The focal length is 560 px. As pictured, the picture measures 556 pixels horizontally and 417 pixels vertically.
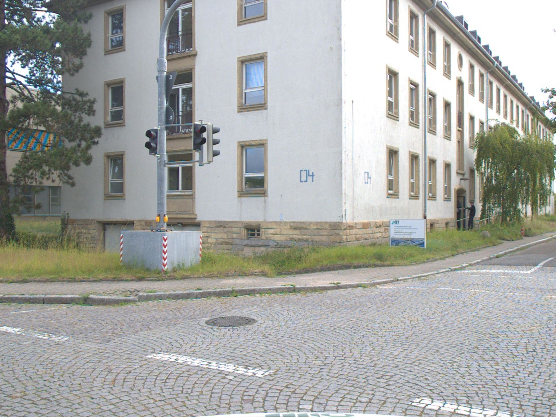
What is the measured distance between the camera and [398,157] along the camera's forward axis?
86.4 ft

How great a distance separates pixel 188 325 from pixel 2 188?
73.5 feet

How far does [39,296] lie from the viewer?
35.5 ft

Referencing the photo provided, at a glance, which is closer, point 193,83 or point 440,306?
point 440,306

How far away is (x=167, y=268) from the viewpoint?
13.1 m

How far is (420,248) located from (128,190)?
15.0 meters

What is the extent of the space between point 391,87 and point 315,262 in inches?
455

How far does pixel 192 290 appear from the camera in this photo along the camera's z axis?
11.5 m

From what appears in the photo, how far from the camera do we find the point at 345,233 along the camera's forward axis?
21.4 metres

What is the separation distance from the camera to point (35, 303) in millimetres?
10398

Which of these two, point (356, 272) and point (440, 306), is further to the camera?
point (356, 272)

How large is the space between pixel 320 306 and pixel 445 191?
26014 millimetres

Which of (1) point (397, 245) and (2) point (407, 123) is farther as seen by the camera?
(2) point (407, 123)

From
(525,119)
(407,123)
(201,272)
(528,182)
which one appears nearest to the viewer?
(201,272)

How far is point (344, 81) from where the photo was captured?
2147 cm

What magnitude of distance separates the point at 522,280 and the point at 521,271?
2.46 m

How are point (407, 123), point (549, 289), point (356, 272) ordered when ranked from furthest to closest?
point (407, 123), point (356, 272), point (549, 289)

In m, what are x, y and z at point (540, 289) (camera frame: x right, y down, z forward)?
(5.33, 1.57, 11.40)

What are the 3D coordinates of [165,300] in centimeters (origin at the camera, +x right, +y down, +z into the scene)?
(-214, 168, 1071)

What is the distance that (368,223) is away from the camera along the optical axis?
76.2 feet

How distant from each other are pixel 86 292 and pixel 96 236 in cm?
1851

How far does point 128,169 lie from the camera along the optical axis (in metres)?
27.6

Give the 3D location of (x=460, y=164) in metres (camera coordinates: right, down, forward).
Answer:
(11.86, -2.73, 36.40)
